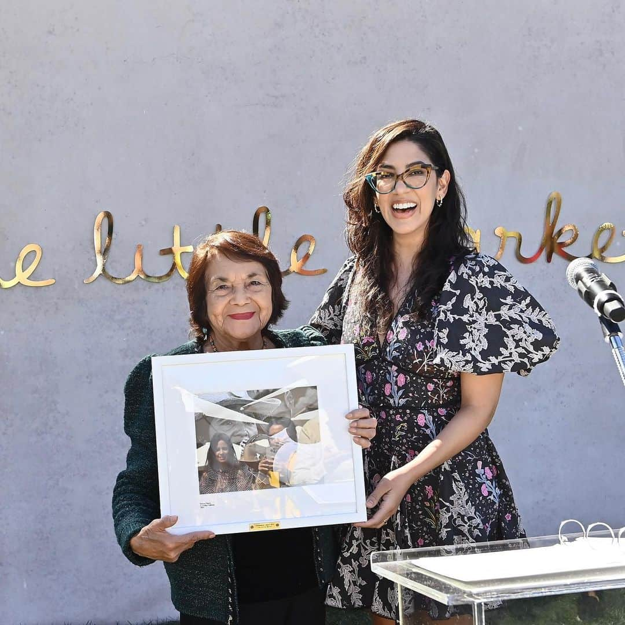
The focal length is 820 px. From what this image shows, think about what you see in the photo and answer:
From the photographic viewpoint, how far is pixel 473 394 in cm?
226

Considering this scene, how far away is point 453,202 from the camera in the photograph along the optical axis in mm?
2504

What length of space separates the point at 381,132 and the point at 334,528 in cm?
118

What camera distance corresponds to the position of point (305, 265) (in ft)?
14.3

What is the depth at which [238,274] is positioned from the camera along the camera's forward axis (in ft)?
7.47

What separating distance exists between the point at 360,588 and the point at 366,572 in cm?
5

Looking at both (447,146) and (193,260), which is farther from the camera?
(447,146)

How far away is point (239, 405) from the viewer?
212 centimetres

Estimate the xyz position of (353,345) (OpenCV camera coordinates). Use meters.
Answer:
(0.12, 0.09, 2.33)

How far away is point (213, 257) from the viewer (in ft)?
7.55

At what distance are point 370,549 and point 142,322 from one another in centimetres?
223

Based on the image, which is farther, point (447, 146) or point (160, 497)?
point (447, 146)

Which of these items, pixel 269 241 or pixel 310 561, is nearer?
pixel 310 561

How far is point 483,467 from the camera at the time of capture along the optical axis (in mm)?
2354

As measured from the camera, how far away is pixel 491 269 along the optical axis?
2.29 metres

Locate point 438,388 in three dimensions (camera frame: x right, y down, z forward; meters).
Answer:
(0.36, 0.21, 2.32)

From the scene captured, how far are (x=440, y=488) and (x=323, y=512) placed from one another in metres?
0.39

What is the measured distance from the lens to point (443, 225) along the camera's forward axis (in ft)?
8.14

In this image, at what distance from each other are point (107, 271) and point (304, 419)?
2357 mm

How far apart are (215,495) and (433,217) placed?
1060 millimetres

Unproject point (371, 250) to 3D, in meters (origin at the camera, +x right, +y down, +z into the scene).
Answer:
(0.19, -0.20, 2.61)
